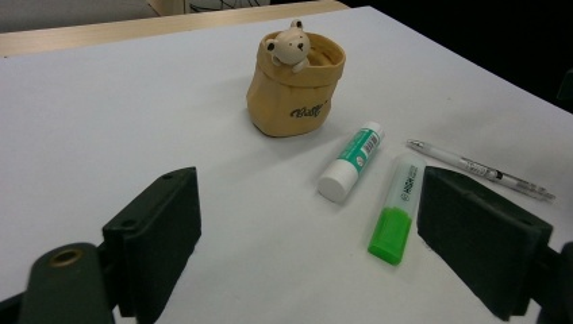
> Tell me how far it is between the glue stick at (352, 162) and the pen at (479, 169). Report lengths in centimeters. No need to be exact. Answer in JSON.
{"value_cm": 15}
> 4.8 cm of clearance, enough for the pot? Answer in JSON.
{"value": false}
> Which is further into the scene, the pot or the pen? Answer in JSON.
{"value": "pen"}
